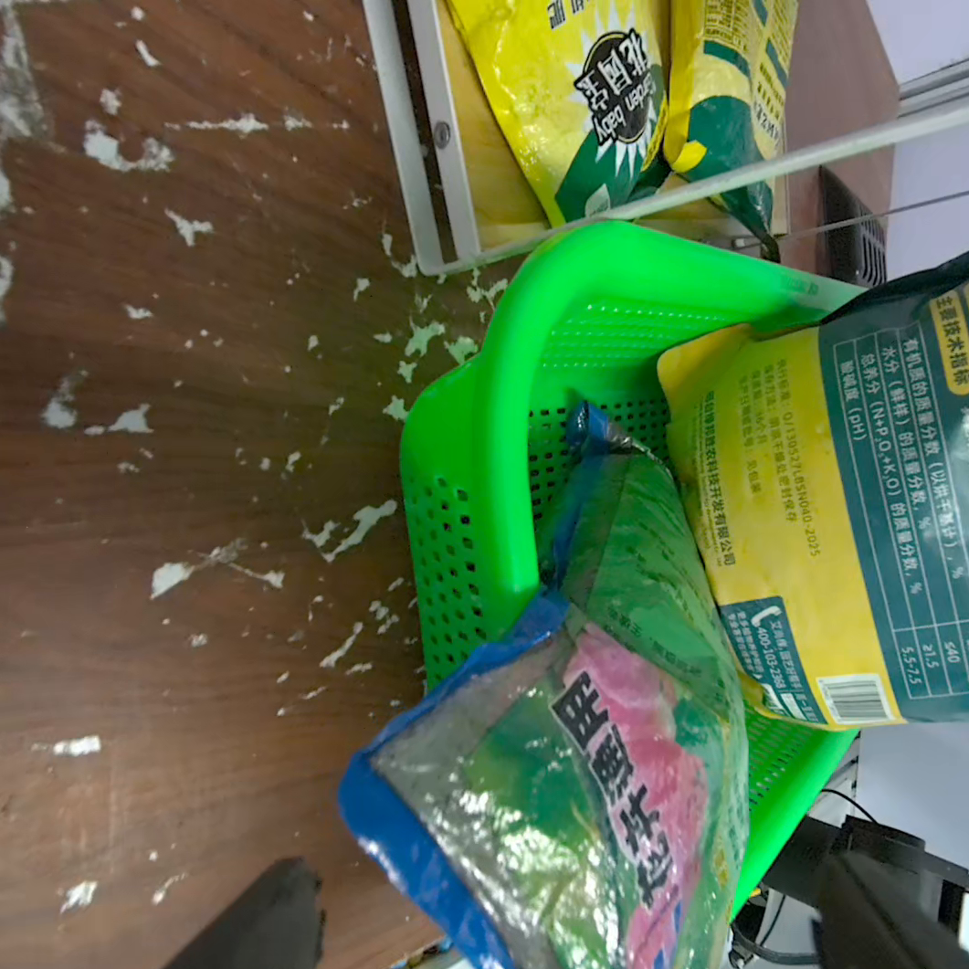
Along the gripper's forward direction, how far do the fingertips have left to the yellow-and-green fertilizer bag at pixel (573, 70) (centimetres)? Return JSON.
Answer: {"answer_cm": 21.0}
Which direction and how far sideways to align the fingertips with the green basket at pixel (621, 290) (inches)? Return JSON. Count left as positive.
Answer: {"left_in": -0.8}
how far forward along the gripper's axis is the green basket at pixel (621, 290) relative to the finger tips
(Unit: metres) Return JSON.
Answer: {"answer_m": 0.144}
